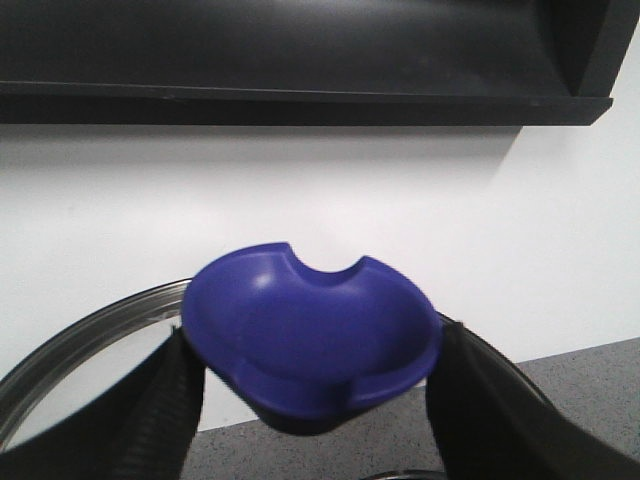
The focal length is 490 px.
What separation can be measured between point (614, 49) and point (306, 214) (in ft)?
0.818

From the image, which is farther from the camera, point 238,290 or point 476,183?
point 476,183

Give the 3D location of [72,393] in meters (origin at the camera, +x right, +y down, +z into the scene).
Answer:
(-0.195, 0.136, 0.392)

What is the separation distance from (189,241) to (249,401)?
0.934 ft

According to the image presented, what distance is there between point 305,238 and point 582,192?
0.291 meters

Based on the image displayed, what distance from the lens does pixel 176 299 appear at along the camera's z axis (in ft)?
0.591

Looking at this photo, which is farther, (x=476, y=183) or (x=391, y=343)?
(x=476, y=183)

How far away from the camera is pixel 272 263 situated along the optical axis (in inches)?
5.06

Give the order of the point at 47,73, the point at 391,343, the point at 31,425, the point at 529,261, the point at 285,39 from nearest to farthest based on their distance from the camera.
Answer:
the point at 391,343 → the point at 47,73 → the point at 285,39 → the point at 31,425 → the point at 529,261

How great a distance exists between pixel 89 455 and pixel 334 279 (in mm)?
75

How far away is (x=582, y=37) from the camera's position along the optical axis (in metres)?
0.346

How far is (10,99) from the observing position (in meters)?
0.232

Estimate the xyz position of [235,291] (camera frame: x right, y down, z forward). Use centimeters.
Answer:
(-2.1, 1.7, 12.1)

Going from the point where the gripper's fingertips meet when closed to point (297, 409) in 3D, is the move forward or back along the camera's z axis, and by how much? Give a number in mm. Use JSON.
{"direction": "back", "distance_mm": 22}

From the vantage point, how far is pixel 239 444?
17.61 inches

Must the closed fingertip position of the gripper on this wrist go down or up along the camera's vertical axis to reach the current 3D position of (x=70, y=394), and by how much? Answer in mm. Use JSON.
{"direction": "down", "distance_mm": 104}

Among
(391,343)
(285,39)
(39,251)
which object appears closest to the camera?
(391,343)

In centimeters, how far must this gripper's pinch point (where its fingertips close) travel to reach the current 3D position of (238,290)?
2.6

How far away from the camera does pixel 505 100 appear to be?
1.108ft

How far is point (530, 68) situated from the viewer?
0.354 metres

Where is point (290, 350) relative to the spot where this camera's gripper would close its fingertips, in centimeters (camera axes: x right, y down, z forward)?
(-0.7, -0.3, -0.3)

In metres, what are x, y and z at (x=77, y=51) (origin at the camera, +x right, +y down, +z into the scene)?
(-0.121, -0.084, 0.247)

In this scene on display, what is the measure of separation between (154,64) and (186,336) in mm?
199

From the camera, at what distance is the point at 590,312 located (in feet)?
1.937

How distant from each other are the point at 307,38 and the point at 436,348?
234 millimetres

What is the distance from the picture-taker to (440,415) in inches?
4.17

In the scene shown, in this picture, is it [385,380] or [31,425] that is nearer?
[385,380]
